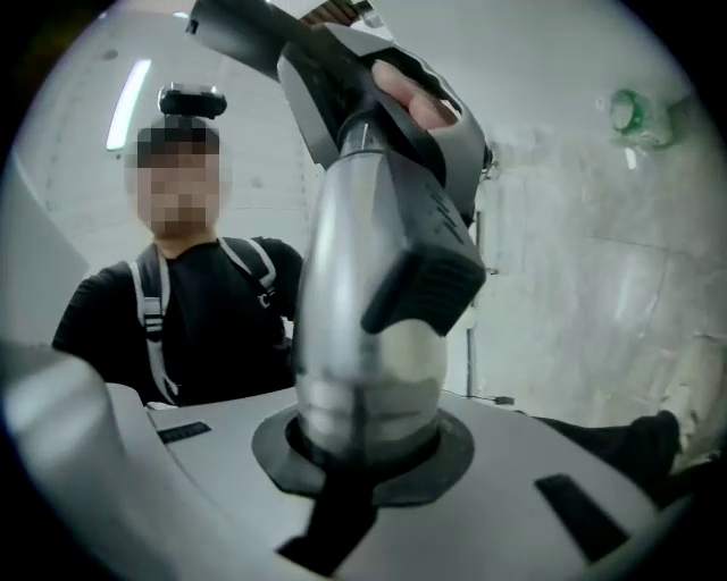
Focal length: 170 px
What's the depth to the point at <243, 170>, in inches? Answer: 70.5
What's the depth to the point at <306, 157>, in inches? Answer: 101.7
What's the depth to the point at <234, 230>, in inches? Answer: 73.8
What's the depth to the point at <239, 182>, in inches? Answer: 70.1
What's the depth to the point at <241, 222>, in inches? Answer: 76.3
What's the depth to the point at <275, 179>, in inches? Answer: 89.1
